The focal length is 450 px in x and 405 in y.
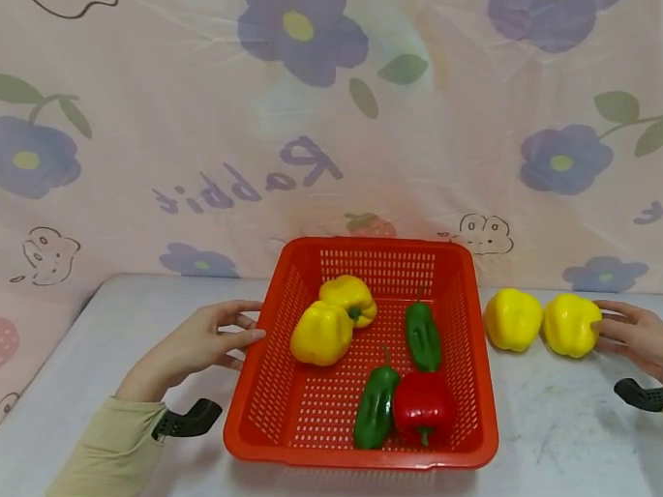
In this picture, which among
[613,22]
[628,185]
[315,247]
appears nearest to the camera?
[613,22]

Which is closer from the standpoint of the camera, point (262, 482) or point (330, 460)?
point (330, 460)

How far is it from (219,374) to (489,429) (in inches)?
14.90

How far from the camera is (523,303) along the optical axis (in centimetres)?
59.0

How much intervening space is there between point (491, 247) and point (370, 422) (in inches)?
12.41

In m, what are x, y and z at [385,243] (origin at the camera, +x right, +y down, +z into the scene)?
(0.076, -0.007, 0.632)

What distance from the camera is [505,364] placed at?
0.587m

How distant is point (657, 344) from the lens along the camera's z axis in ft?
1.541

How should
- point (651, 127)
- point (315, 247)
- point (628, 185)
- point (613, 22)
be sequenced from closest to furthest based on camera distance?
point (613, 22), point (651, 127), point (628, 185), point (315, 247)

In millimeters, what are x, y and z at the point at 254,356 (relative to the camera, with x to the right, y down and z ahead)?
(-84, 134, 510)

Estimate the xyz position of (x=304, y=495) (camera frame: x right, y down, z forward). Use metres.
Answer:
(-0.029, 0.294, 0.479)

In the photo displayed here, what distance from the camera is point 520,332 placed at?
56.6cm

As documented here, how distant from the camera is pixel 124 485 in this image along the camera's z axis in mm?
396

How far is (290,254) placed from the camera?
64.0cm

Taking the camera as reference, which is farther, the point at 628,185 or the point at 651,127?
the point at 628,185

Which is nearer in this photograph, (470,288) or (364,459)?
(364,459)

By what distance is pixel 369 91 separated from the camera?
45.3 cm

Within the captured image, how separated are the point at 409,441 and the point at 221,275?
0.430 metres

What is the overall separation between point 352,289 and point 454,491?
300 mm

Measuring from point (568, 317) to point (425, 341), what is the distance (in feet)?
0.640

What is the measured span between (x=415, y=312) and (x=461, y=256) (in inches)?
4.29

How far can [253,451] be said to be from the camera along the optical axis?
0.427 metres

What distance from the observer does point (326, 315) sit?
0.562 metres
